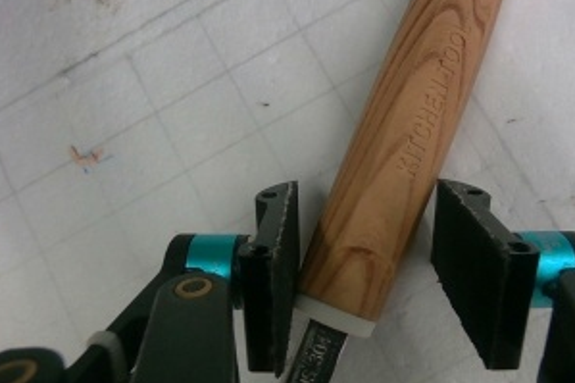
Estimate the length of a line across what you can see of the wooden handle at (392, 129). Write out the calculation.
Actual size ≈ 2.0 cm
Opposite edges: (362, 117), (446, 151)
Size in the image = √((446 - 362)² + (151 - 117)²) = 91 px
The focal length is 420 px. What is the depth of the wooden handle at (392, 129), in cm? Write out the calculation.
Depth = focal length · actual size / size in the image = 420 · 2.0 / 91 = 9.2 cm
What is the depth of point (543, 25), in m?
0.112
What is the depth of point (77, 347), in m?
0.112
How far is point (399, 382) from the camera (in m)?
0.105
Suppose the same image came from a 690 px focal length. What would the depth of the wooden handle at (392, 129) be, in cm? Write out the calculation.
Depth = focal length · actual size / size in the image = 690 · 2.0 / 91 = 15.2 cm
